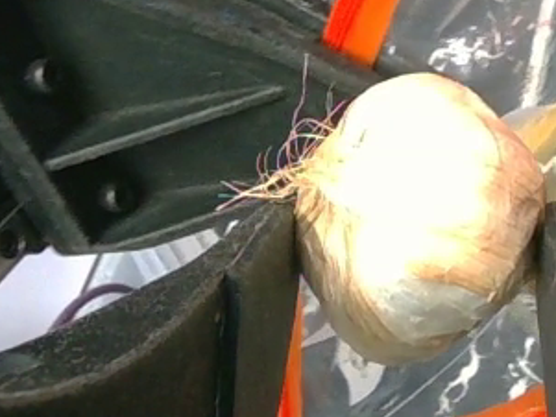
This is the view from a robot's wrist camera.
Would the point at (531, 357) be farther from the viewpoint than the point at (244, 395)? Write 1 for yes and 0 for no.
1

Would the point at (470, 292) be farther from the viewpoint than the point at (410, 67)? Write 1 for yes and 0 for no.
0

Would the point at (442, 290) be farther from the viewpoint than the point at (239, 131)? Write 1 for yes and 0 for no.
0

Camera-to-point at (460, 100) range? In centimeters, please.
13.1

